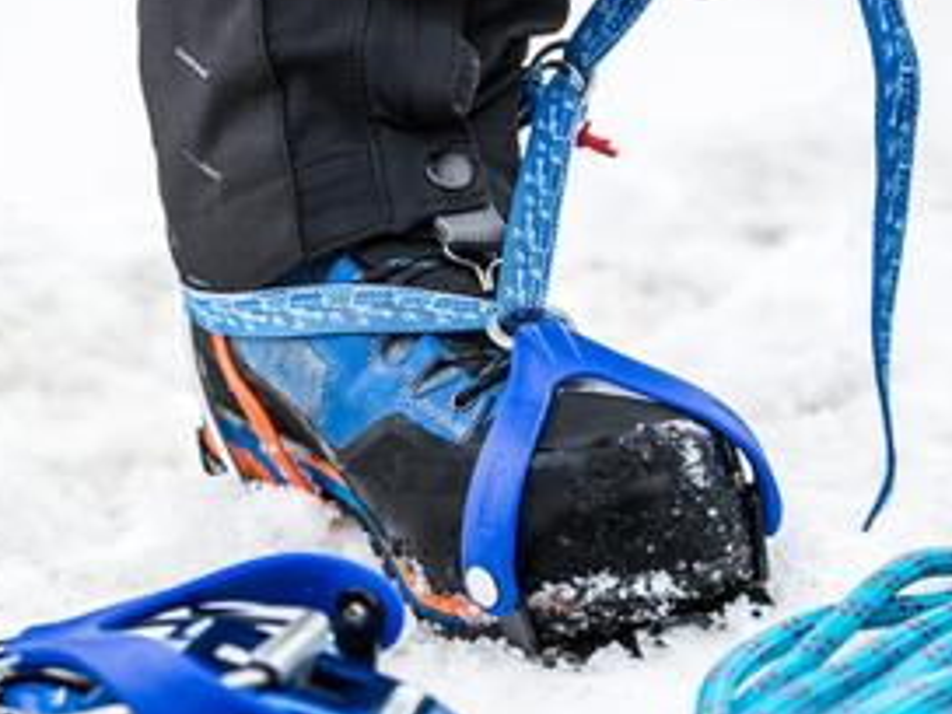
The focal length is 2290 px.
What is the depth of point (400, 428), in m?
0.907
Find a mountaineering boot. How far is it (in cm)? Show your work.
Location: (425, 442)
Edge pixels: (194, 344), (761, 582)
Size in the image = sqrt((761 - 194)^2 + (582 - 344)^2) = 615 px
Physical size: about 23.8 cm
Depth = focal length * physical size / size in the image = 2290 * 23.8 / 615 = 88.6 cm
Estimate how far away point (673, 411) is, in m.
0.870
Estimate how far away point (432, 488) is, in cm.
88.9
